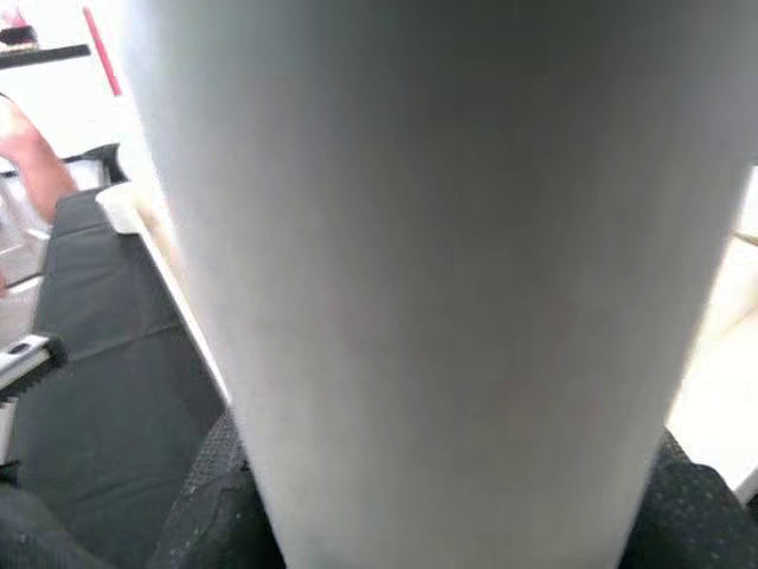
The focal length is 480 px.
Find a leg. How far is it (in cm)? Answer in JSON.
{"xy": [438, 273], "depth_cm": 4.4}
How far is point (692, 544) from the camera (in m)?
0.060
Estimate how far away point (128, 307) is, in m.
0.431
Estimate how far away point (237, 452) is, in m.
0.069
